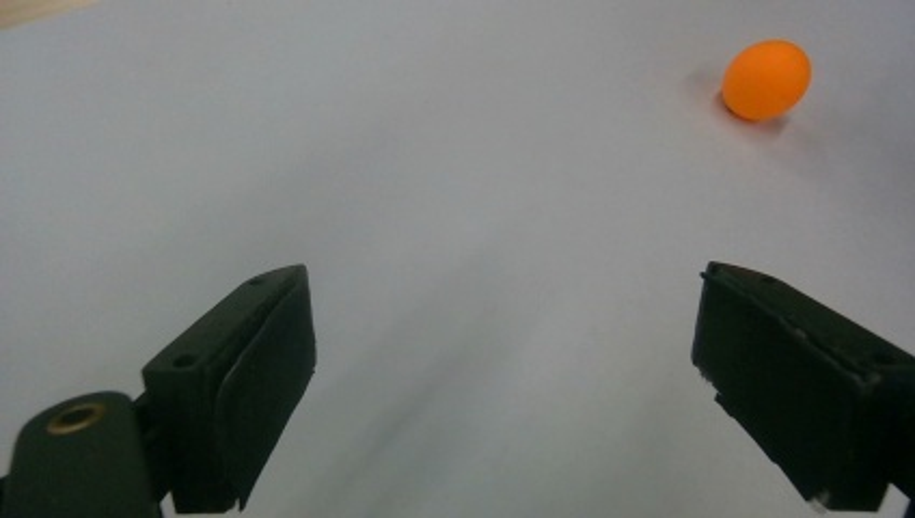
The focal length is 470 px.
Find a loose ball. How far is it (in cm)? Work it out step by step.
Location: (767, 80)
Opposite edges: (738, 53), (791, 106)
Size in pixels = √((791 - 738)² + (106 - 53)²) = 75 px
Real size ≈ 3.9 cm
Depth = focal length · real size / size in pixels = 470 · 3.9 / 75 = 24.4 cm
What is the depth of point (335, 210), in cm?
20.0
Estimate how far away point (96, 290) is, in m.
0.171
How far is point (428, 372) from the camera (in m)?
0.170
